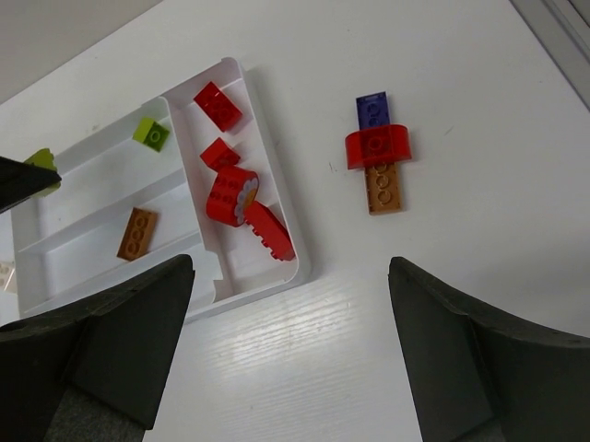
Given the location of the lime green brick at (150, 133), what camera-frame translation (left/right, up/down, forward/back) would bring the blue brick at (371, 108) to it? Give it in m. left: 0.257 / down: 0.013 / forward: 0.059
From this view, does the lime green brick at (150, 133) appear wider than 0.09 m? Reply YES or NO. NO
